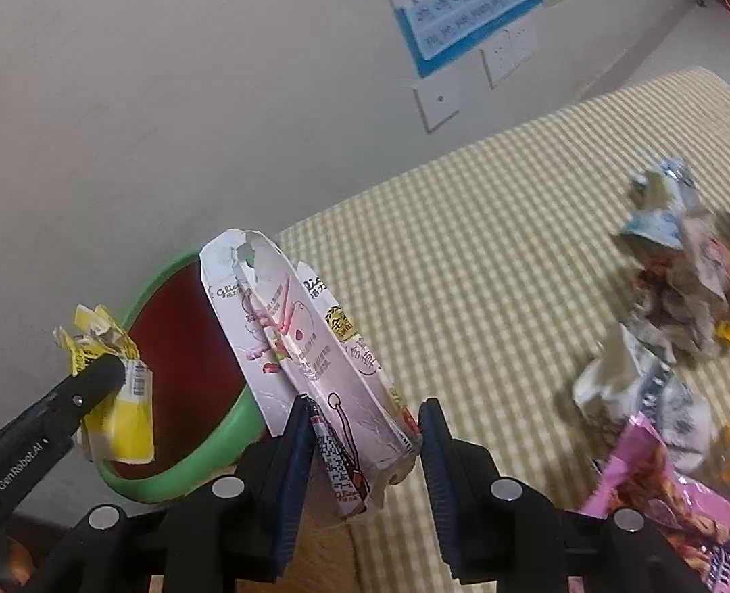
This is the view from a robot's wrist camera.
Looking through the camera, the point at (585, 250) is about 265 mm away.
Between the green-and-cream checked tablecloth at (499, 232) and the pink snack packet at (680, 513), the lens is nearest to the pink snack packet.
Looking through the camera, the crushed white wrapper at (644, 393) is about 177 mm away.
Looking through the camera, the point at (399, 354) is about 279 mm away.
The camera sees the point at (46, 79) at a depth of 285 mm.
